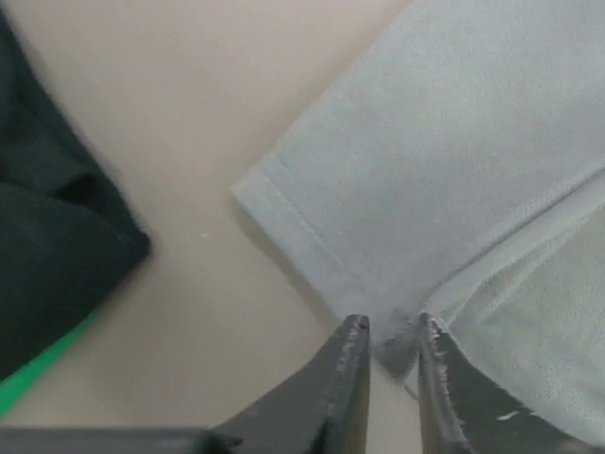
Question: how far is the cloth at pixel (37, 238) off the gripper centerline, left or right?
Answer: 10.9 centimetres left

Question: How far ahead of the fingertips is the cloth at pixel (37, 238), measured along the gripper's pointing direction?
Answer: 3.9 centimetres

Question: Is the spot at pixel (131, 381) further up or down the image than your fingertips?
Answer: down

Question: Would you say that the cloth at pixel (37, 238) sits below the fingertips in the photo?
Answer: no

